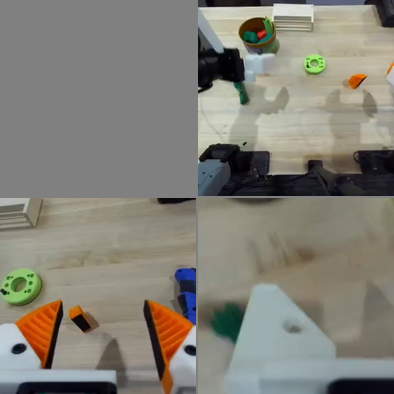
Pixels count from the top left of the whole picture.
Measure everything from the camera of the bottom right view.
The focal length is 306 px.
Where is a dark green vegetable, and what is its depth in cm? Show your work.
Location: (226, 322)
Edge pixels: (221, 335), (232, 301)
Apparent size = √((232 − 221)² + (335 − 301)²) = 36 px
Real size ≈ 3.9 cm
Distance from the camera = focal length × real size / apparent size = 306 × 3.9 / 36 = 33.1 cm
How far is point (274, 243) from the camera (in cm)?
38.0
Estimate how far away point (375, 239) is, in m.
0.419
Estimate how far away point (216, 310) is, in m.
0.344
